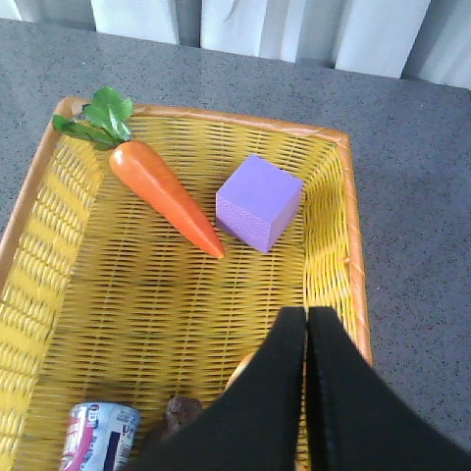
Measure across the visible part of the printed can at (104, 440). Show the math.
Physical size ≈ 4.4 cm
Opposite edges: (67, 433), (131, 445)
Size in pixels = √((131 − 67)² + (445 − 433)²) = 65 px
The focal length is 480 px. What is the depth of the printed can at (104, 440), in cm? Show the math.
Depth = focal length × physical size ÷ size in pixels = 480 × 4.4 ÷ 65 = 32.5 cm
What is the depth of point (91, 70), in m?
0.571
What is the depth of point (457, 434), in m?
0.434
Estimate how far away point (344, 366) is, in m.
0.083
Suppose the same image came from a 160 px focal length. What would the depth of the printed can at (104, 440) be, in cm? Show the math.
Depth = focal length × physical size ÷ size in pixels = 160 × 4.4 ÷ 65 = 10.8 cm
